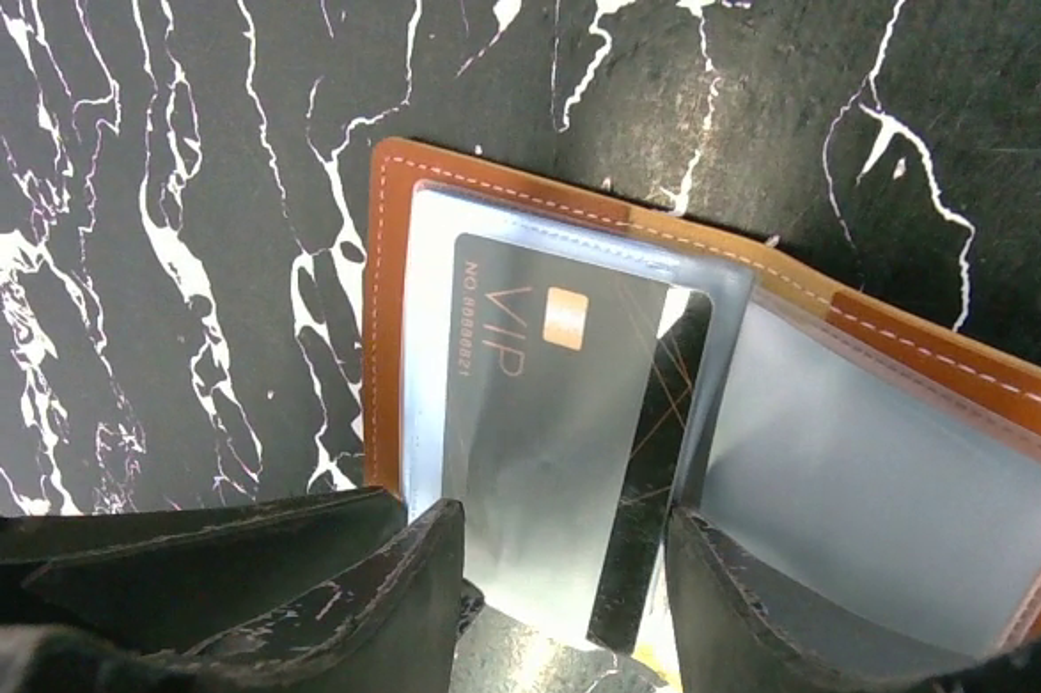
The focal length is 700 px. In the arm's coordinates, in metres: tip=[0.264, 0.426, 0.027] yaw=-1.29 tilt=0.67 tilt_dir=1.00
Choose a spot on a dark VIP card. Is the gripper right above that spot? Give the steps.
Dark VIP card: at (570, 394)
Where the gripper would land: (571, 518)
Gap right in the image ≈ 0.001 m
Gap up in the image ≈ 0.029 m
Image right, in the arm's axes = (cos(yaw), sin(yaw)) = (cos(-1.29), sin(-1.29)) = (0.277, -0.961)
Image up, in the arm's axes = (-sin(yaw), cos(yaw)) = (0.961, 0.277)
Move = gap right × image right + gap up × image up = 0.001 × (0.277, -0.961) + 0.029 × (0.961, 0.277) = (0.028, 0.007) m
Target = tip + move = (0.264, 0.426) + (0.028, 0.007) = (0.292, 0.433) m
Length of the move = √(0.028² + 0.007²) = 0.029 m
Lined up (within 0.02 m)? 0.029 ≥ 0.02, so no
